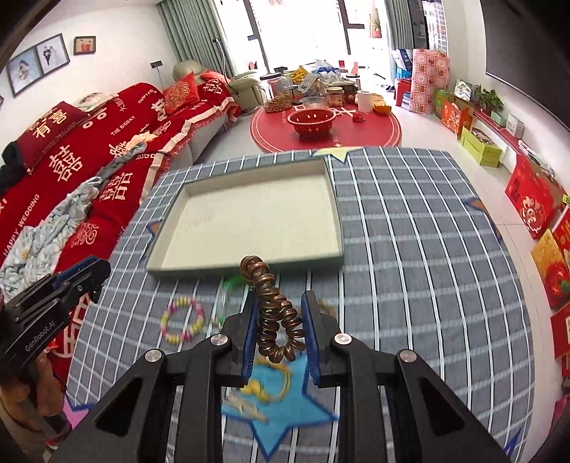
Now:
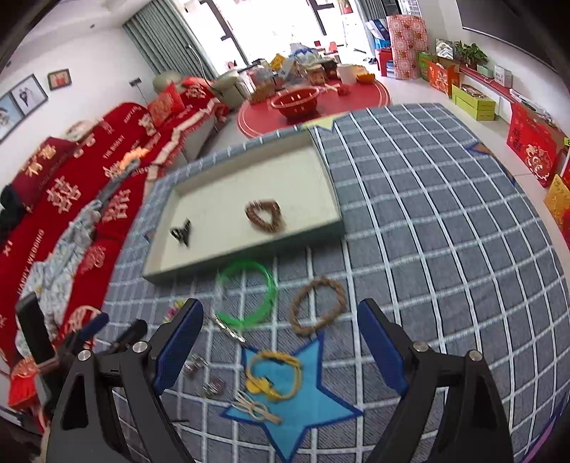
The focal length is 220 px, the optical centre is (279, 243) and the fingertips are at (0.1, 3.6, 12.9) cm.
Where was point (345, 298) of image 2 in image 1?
[335, 321]
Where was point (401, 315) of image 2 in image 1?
[380, 342]
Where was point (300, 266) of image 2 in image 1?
[300, 287]
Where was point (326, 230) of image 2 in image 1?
[327, 261]
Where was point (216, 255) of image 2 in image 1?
[223, 265]
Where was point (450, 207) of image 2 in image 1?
[437, 256]
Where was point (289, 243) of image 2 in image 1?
[292, 266]
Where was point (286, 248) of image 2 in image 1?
[289, 268]
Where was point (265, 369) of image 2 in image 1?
[258, 373]
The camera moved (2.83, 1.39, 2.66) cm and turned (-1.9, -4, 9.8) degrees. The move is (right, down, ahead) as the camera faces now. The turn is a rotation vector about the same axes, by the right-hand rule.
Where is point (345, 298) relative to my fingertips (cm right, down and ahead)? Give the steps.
In image 1: (335, 321)
Lens distortion: too large to triangulate
Depth by eye ~ 19.6 cm
Right of the camera ~ 6.2 cm
Down from the camera ~ 5.2 cm
From the fingertips = (right, down, depth) - fingertips = (6.2, 5.2, 19.6) - (0.1, 3.6, 12.9) = (6.1, 1.6, 6.7) cm
Is that point where the fingertips would close? no
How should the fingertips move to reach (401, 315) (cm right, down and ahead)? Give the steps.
In image 1: (380, 342)
Lens distortion: too large to triangulate
Depth by eye ~ 16.7 cm
Right of the camera ~ 10.9 cm
Down from the camera ~ 6.4 cm
From the fingertips = (right, down, depth) - fingertips = (10.9, 6.4, 16.7) - (0.1, 3.6, 12.9) = (10.8, 2.8, 3.8) cm
Is that point where the fingertips would close? no
